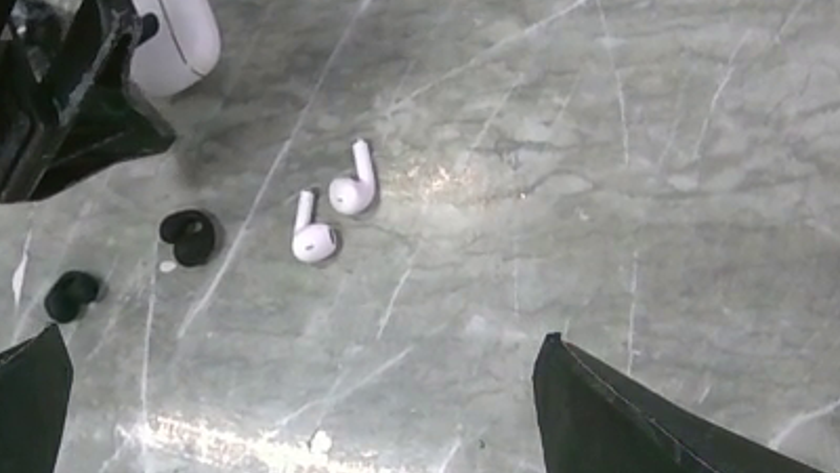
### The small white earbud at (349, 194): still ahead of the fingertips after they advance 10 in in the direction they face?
no

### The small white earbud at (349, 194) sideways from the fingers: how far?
1.3 cm right

